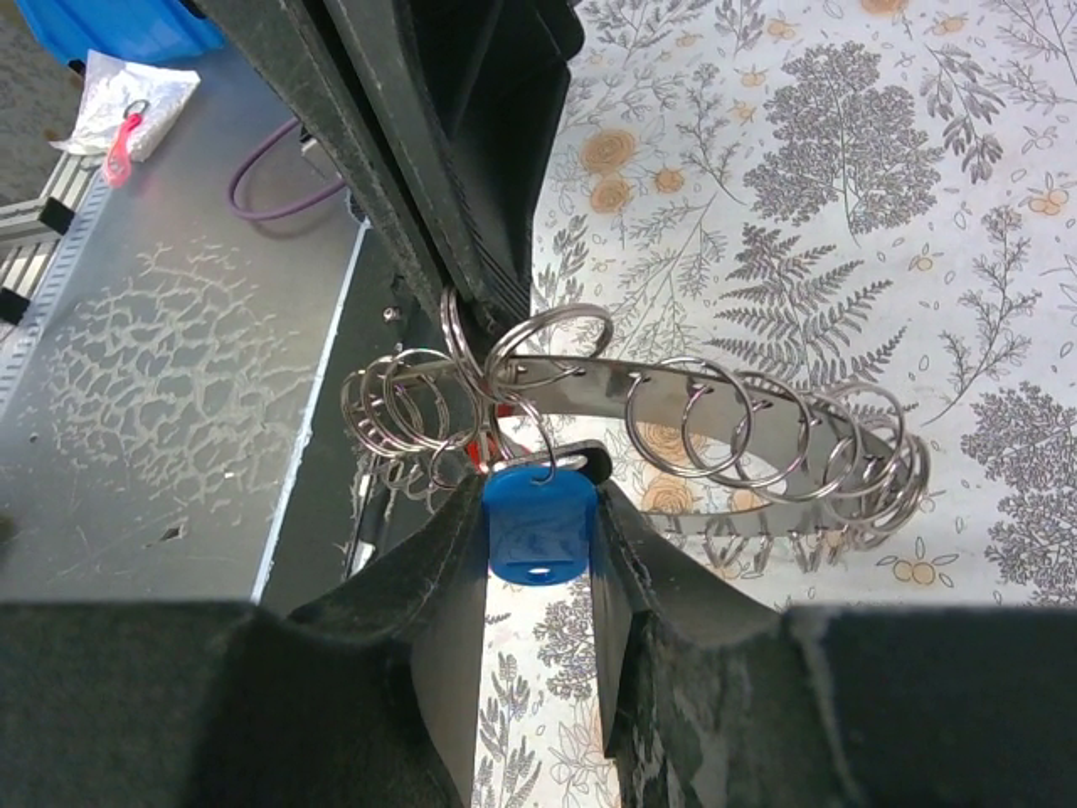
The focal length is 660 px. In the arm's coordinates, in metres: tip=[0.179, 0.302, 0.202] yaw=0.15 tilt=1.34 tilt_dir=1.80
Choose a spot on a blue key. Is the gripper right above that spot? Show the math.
Blue key: pixel (541, 522)
Where the gripper would land: (541, 493)
Error right in the picture ≈ 0.004 m
Error up in the picture ≈ -0.010 m
Picture right, in the arm's axes = (cos(yaw), sin(yaw)) = (cos(0.15), sin(0.15)) = (0.989, 0.149)
Picture up, in the arm's axes = (-sin(yaw), cos(yaw)) = (-0.149, 0.989)
Move = error right × picture right + error up × picture up = 0.004 × (0.989, 0.149) + (-0.010) × (-0.149, 0.989) = (0.005, -0.009) m
Goal = tip + move = (0.179, 0.302) + (0.005, -0.009) = (0.184, 0.293) m
Length of the move = √(0.005² + (-0.009)²) = 0.010 m
Lined up (within 0.02 m)? 0.010 < 0.02, so yes
